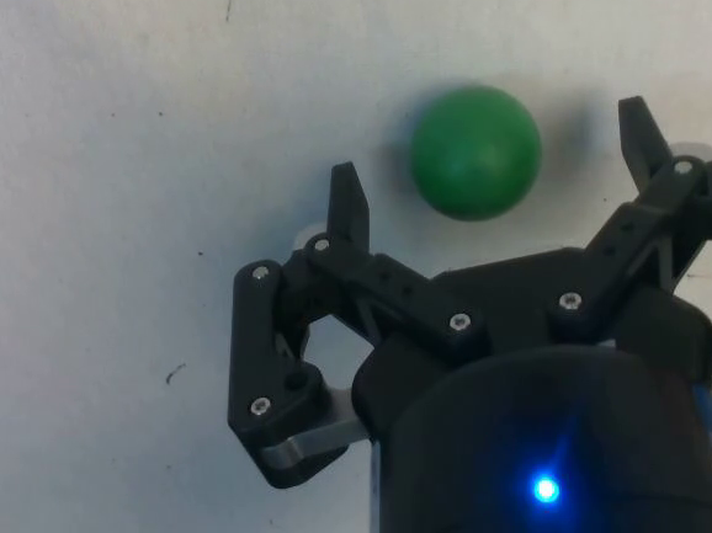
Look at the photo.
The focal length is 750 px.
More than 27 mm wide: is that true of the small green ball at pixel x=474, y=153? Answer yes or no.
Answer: Yes
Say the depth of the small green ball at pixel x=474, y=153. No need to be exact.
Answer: Depth: 9 in.
